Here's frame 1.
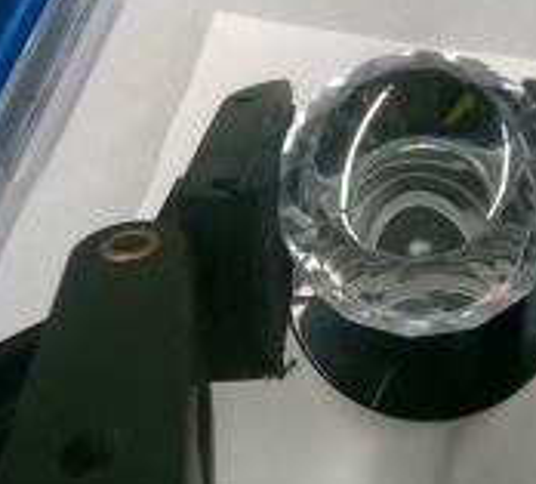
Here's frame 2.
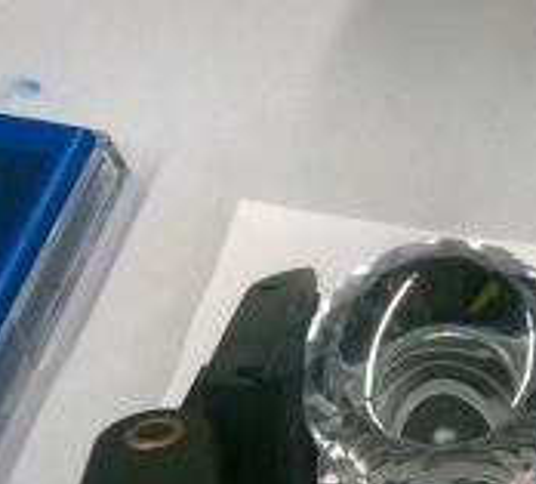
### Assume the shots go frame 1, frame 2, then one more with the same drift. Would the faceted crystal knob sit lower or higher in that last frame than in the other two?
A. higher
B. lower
B.

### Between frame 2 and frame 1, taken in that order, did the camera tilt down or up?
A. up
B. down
B.

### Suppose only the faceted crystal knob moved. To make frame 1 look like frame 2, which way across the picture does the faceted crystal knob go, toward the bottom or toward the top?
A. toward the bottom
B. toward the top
A.

